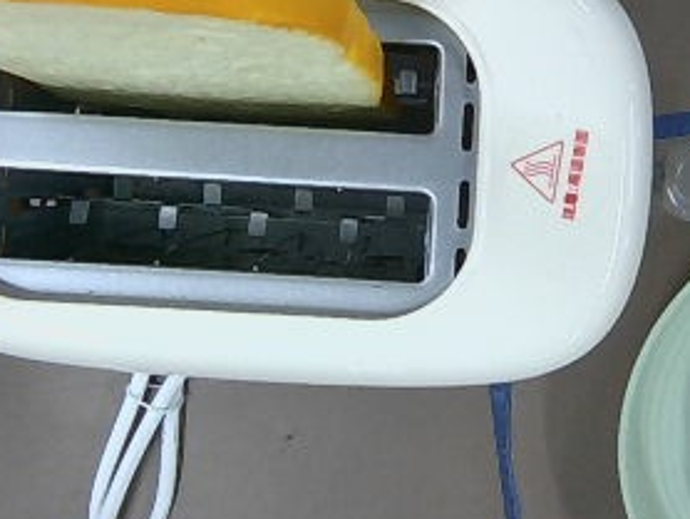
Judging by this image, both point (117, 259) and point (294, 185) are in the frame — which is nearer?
point (294, 185)

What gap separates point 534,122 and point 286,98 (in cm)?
7.0

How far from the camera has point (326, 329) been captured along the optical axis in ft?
1.075

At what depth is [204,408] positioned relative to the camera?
0.513 metres

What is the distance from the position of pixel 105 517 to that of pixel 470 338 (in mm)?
248

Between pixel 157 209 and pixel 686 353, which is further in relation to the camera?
pixel 686 353

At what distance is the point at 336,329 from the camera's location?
1.075 feet

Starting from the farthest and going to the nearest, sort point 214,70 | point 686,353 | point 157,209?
1. point 686,353
2. point 157,209
3. point 214,70

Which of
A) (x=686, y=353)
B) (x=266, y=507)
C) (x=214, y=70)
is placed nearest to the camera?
(x=214, y=70)

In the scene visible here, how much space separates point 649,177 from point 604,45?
39 millimetres

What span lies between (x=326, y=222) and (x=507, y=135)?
6.2 centimetres

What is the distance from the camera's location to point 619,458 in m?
0.474

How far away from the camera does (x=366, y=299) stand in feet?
1.082

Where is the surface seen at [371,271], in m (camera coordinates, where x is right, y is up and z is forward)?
(0.008, -0.004, 0.338)

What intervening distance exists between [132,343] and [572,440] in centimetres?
23.8

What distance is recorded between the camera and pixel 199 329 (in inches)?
12.98

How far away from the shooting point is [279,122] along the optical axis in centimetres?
36.2

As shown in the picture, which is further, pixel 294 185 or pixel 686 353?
pixel 686 353

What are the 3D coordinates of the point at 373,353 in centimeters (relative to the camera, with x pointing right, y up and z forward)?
(0.8, -2.6, 32.8)

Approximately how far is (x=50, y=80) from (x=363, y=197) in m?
0.096

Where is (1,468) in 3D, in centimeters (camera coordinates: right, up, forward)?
(-15.0, -9.0, 52.6)

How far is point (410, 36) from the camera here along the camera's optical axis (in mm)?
321

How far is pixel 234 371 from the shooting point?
0.334 meters
